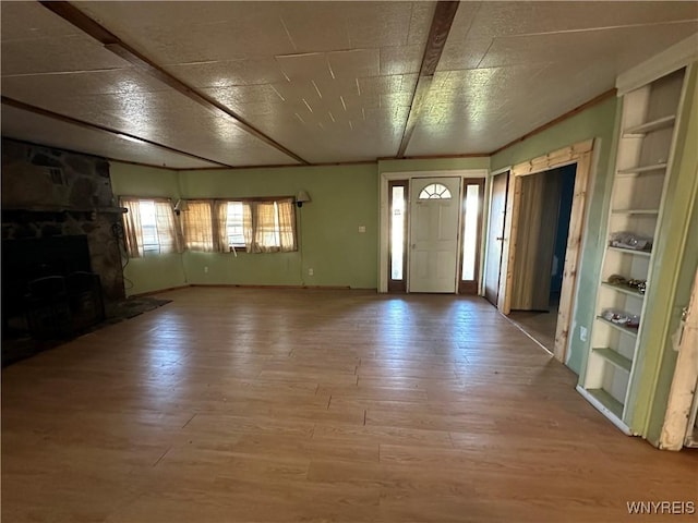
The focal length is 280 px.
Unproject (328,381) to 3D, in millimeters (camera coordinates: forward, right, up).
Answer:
(2455, -174, -1039)

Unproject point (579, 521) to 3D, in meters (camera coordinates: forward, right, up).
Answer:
(1.33, 1.08, -1.22)

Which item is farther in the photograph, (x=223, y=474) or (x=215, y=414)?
(x=215, y=414)

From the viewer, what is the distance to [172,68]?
1760 mm

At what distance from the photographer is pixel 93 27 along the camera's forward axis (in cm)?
137

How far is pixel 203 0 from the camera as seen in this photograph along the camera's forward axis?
119cm

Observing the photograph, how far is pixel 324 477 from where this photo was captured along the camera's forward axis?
1.57 meters

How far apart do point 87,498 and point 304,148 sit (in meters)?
3.88

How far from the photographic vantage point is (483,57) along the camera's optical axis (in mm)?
1686

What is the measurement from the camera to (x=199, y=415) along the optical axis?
2062 millimetres

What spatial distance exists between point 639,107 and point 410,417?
263cm

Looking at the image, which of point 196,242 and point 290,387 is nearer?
point 290,387

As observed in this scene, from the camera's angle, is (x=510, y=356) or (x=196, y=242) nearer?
(x=510, y=356)

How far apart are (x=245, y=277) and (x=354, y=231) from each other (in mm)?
2469

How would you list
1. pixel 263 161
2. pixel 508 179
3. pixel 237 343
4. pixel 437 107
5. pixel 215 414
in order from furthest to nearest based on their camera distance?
pixel 263 161 → pixel 508 179 → pixel 237 343 → pixel 437 107 → pixel 215 414

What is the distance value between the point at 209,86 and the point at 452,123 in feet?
7.59

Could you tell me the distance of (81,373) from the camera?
2.63 metres

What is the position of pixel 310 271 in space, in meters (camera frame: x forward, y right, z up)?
(5.69, -0.77, -0.21)

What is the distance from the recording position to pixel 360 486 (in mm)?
1515

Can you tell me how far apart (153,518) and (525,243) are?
4.53m

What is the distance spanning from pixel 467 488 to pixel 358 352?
1585 millimetres

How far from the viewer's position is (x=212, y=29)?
1.39 meters

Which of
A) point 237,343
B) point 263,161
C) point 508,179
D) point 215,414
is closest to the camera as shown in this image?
point 215,414
